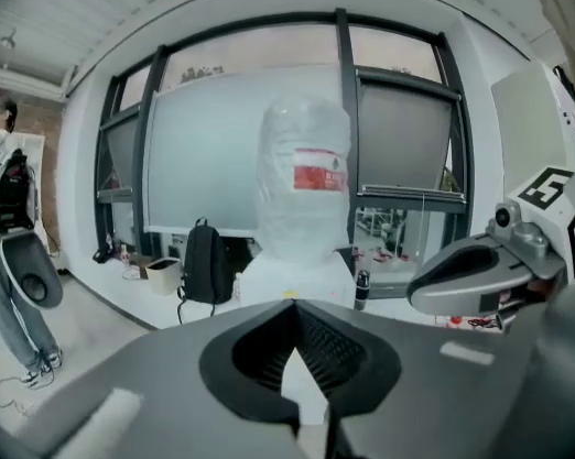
> Depth of the dispenser at pixel (293, 276) from the viewer in millimeters? No need to be exact. Use a full sentence.
Seen from the camera, the dispenser at pixel (293, 276) lies at a depth of 410 millimetres.
> For this image, is the camera closer to the point at (262, 168) or not, when compared with the point at (230, 274)?
yes
> Depth-wise, the point at (288, 277) or the point at (372, 301): which comes first? Use a full sentence.
Measured from the camera, the closer of the point at (288, 277) and the point at (372, 301) is the point at (288, 277).
> What's the camera's distance to the point at (346, 137) in millimeters? No need to be exact. Tell me briefly.
The scene depth at the point at (346, 137) is 401 millimetres.
